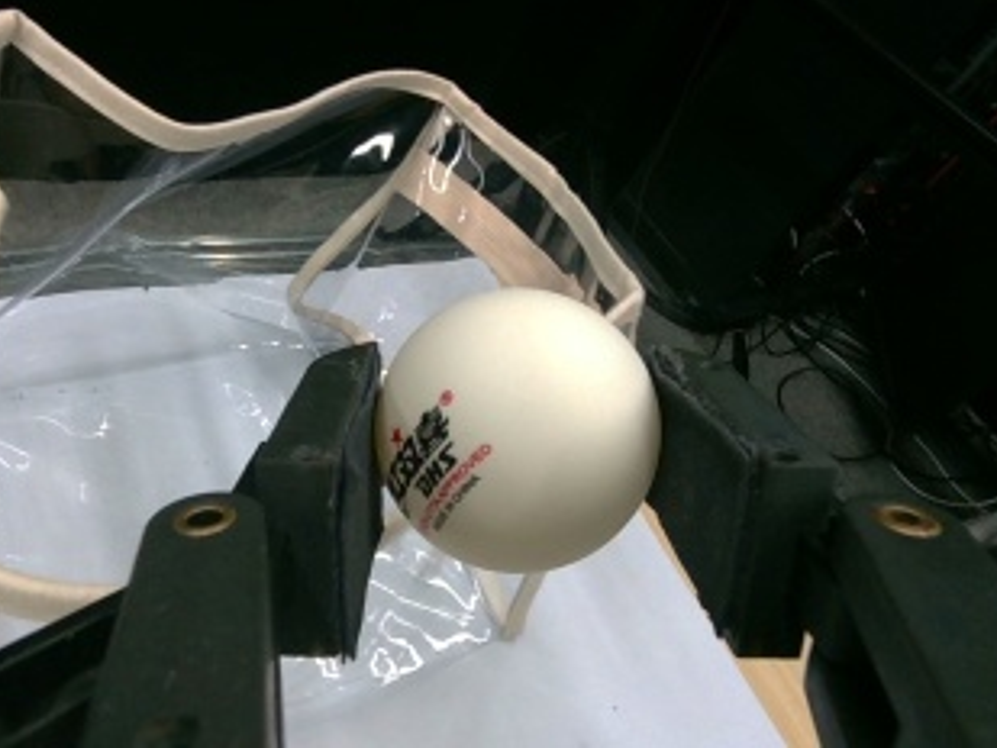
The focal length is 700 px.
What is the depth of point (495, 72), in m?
1.313
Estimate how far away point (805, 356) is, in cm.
171.2
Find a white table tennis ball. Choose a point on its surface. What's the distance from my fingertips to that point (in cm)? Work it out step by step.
Where the fingertips would meet: at (512, 400), depth ≈ 11.2 cm
White table tennis ball: at (517, 427), depth ≈ 8.3 cm
Ahead = object depth - fingertip depth = 8.3 - 11.2 = -2.9 cm
Right of the fingertips ≈ -0.2 cm
Down from the fingertips ≈ 0.1 cm
Total distance = √(ahead² + right² + down²) = √((-2.9)² + (-0.2)² + 0.1²) = 2.9 cm
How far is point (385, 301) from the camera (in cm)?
48.3
